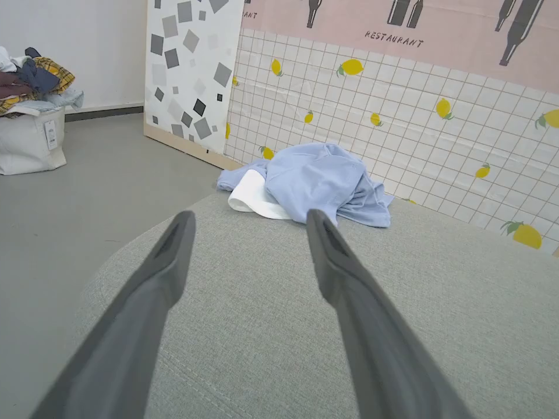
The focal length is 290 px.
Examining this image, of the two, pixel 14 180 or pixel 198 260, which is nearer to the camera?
pixel 198 260

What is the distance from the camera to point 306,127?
3.651 ft

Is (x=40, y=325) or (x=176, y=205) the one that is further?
(x=176, y=205)

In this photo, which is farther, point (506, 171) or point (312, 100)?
point (312, 100)

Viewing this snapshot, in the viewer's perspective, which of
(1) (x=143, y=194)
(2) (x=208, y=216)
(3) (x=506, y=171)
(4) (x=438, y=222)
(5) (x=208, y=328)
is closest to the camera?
(5) (x=208, y=328)

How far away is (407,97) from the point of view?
3.098 ft

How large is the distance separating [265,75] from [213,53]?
10.34 inches

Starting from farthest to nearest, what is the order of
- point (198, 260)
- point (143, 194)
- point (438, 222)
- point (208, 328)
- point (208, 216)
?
1. point (143, 194)
2. point (438, 222)
3. point (208, 216)
4. point (198, 260)
5. point (208, 328)

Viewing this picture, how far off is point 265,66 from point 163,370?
110.3cm

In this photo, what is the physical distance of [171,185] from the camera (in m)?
1.159

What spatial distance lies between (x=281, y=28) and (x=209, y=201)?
86.5 cm

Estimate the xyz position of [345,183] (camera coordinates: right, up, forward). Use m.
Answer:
(0.094, 0.039, 0.429)

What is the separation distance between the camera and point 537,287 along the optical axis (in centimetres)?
39.4

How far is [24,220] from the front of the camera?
0.799 m

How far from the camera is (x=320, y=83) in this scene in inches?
40.59

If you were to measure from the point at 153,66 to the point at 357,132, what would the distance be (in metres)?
1.019

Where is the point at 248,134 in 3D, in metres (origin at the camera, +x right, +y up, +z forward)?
(-0.134, 0.331, 1.228)

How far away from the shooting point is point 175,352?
9.40 inches

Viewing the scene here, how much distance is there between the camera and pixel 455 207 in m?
1.009

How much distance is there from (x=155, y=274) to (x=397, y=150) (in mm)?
1060

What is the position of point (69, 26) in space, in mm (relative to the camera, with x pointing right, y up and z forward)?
(-1066, 940, 1259)

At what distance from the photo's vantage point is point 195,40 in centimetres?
115.2
